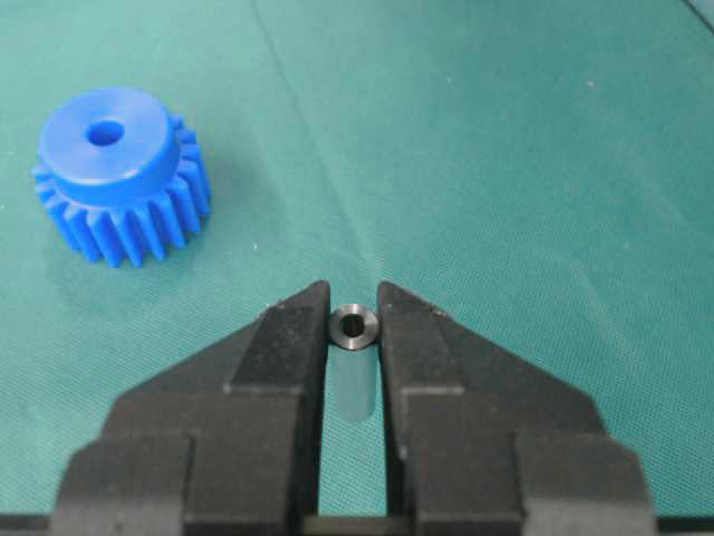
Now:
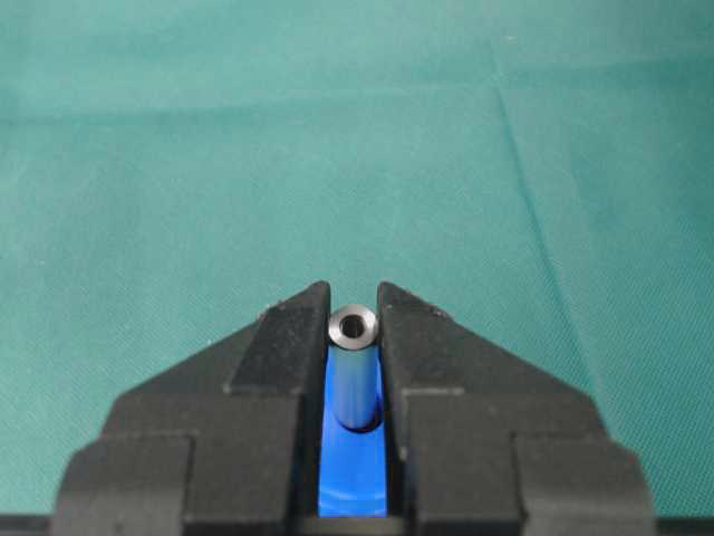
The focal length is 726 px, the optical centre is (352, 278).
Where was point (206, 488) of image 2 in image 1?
on the gripper
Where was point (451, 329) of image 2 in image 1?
on the gripper
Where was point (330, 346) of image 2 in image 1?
moved
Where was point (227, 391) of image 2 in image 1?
on the gripper
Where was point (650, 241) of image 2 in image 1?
[359, 36]
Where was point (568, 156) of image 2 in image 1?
out of view
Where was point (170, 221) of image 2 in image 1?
out of view
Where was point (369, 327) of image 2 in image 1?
moved
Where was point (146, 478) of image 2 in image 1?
on the gripper
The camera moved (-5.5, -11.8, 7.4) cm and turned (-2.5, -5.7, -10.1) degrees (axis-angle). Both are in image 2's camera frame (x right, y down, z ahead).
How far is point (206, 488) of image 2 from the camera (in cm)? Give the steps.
Same point in image 1: it moves with the camera, so can't triangulate
Depth by eye ≈ 7.9 cm
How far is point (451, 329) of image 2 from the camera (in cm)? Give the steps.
Same point in image 1: it moves with the camera, so can't triangulate
Depth by eye ≈ 12.1 cm
